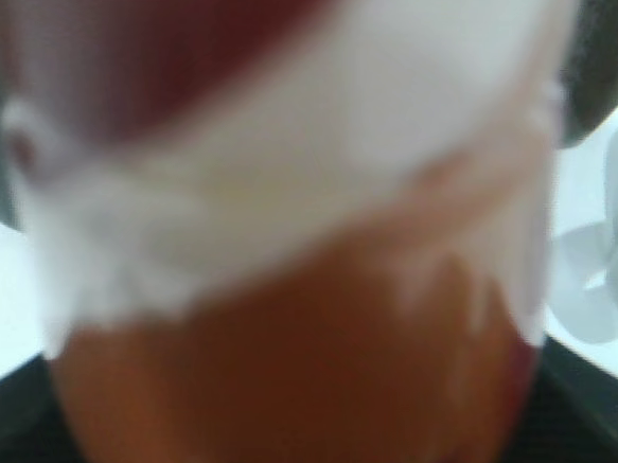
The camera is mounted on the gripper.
Input: Is the distance from the camera to the point at x=25, y=302 greater than the distance to the point at x=565, y=405?
A: Yes B: No
Output: A
Input: How much is the distance from the point at x=565, y=405 to the point at x=602, y=426?
Output: 0.6 centimeters
Input: Who's farther from the camera here, the point at x=602, y=426 or the point at x=605, y=315?
A: the point at x=605, y=315 B: the point at x=602, y=426
Output: A
Input: Find the depth of the point at x=588, y=444.
A: 1.6 centimeters B: 6.6 centimeters C: 3.3 centimeters
Output: B
Input: Pick the farther one: the point at x=563, y=397 or the point at x=615, y=320.
A: the point at x=615, y=320 B: the point at x=563, y=397
Output: A
